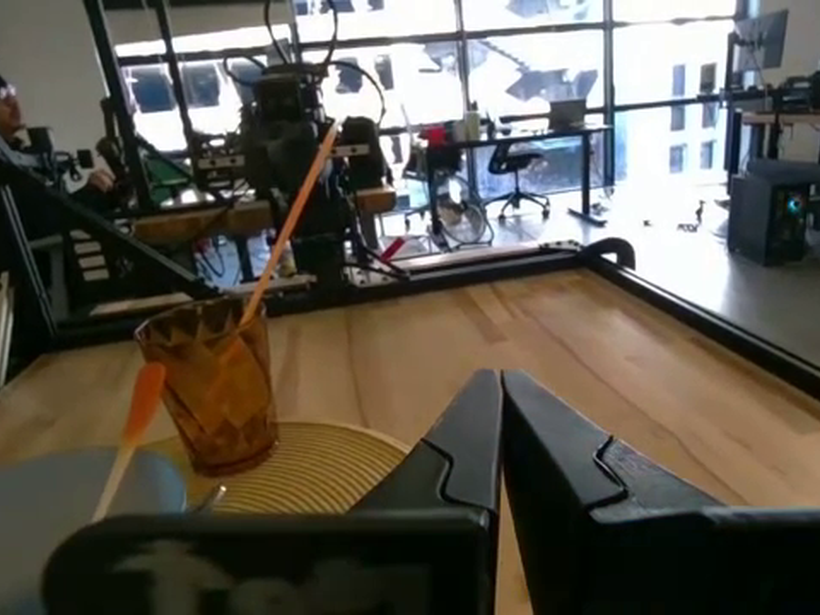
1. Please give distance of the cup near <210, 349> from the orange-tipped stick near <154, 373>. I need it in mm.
38 millimeters.
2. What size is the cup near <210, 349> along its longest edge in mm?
131 millimeters.
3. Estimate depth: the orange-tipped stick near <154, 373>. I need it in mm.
340 millimeters.
